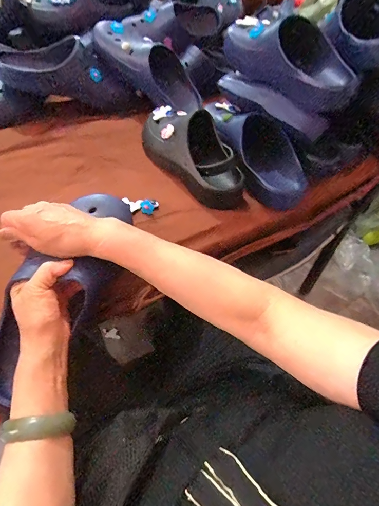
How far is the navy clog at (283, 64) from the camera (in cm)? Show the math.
Opposite edges: (228, 26), (353, 96)
Physical span ≈ 24.9 cm
Span in pixels = √((353 − 228)² + (96 − 26)²) = 143 px
Focal length ≈ 300 px
Distance = focal length × physical span / span in pixels = 300 × 24.9 / 143 = 52.2 cm
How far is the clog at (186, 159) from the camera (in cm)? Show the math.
Opposite edges: (146, 119), (242, 200)
Physical span ≈ 22.8 cm
Span in pixels = √((242 − 146)² + (200 − 119)²) = 126 px
Distance = focal length × physical span / span in pixels = 300 × 22.8 / 126 = 54.3 cm
